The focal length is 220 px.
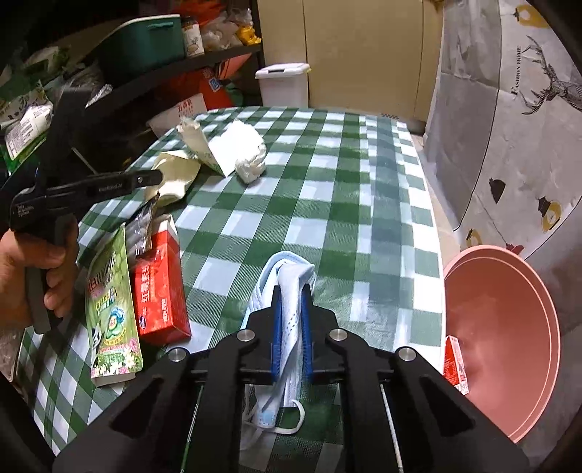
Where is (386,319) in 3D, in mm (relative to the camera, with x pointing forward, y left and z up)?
(137, -66, -56)

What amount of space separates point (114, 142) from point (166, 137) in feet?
0.683

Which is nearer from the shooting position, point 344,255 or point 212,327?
point 212,327

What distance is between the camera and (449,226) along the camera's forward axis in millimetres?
581

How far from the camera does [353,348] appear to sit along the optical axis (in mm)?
69

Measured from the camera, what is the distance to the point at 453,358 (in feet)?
0.915

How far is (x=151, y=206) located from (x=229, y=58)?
2.418 ft

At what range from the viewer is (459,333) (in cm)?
30.1

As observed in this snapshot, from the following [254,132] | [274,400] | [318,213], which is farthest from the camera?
[254,132]

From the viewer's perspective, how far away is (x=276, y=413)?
9.1 centimetres

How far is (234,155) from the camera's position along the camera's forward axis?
0.268 metres

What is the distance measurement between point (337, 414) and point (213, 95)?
35.51 inches

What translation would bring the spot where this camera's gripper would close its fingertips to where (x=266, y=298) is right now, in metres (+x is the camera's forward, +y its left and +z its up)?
(0.001, 0.016, 0.001)

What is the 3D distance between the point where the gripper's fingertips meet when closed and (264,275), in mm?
26

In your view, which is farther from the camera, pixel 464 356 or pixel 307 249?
pixel 464 356

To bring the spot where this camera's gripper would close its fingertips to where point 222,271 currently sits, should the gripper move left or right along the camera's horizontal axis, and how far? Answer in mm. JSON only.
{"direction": "left", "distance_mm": 57}

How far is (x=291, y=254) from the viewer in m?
0.148

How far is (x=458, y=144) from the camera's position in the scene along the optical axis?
1.739ft

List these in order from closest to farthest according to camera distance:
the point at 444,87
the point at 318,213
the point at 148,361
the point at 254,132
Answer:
the point at 148,361 < the point at 318,213 < the point at 254,132 < the point at 444,87

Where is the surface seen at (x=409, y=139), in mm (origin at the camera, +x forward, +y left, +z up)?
(309, -198, 165)

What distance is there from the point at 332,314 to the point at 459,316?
34.6 centimetres

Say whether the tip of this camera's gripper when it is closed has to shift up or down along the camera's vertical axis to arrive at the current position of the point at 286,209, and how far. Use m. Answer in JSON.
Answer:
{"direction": "up", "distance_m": 0.064}

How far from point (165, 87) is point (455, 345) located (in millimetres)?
1004

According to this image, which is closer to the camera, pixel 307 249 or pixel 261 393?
pixel 261 393

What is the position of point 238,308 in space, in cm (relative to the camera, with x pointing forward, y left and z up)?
(15.4, 3.8, -5.1)

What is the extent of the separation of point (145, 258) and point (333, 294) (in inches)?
5.99

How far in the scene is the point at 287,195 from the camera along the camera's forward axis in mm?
229
